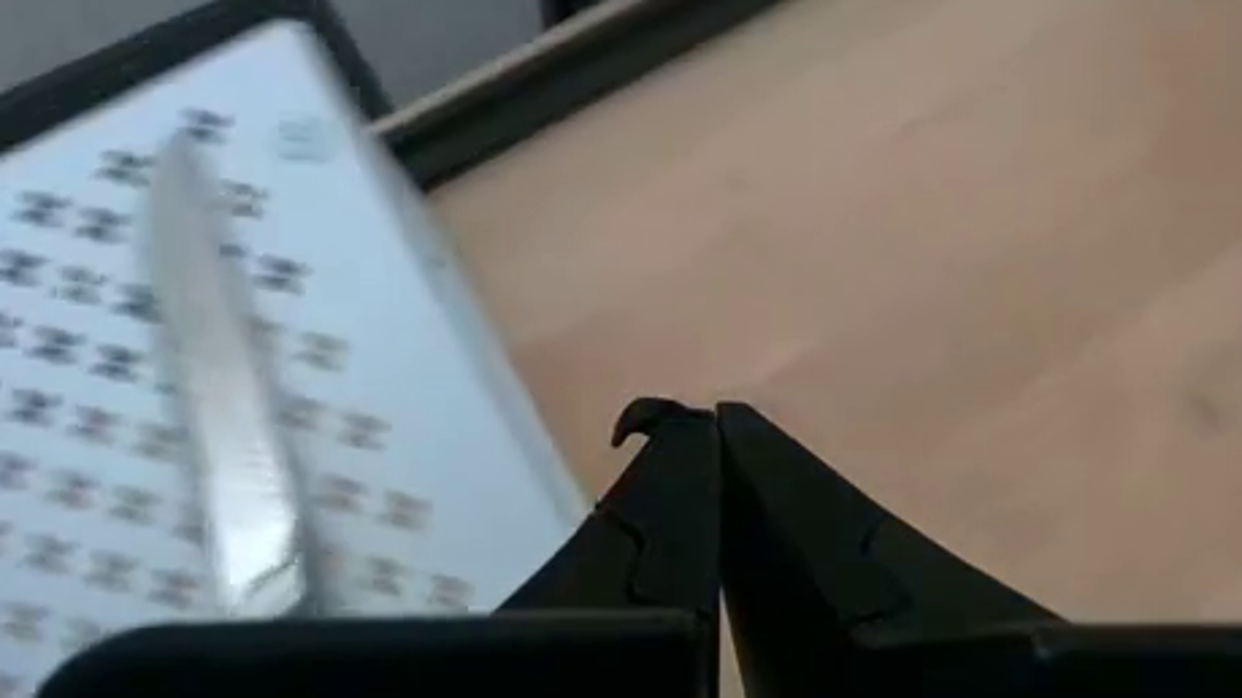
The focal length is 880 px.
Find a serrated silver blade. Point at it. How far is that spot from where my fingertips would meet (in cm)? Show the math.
Where the fingertips would meet: at (708, 432), depth ≈ 11.0 cm
Serrated silver blade: at (225, 390), depth ≈ 14.7 cm
Forward = object depth - fingertip depth = 14.7 - 11.0 = 3.7 cm
Right of the fingertips ≈ -7.7 cm
Down from the fingertips ≈ 0.0 cm
Total distance = √(forward² + right² + down²) = √(3.7² + (-7.7)² + 0.0²) = 8.5 cm
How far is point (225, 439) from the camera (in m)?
0.145
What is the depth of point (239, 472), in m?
0.145
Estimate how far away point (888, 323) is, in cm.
29.4
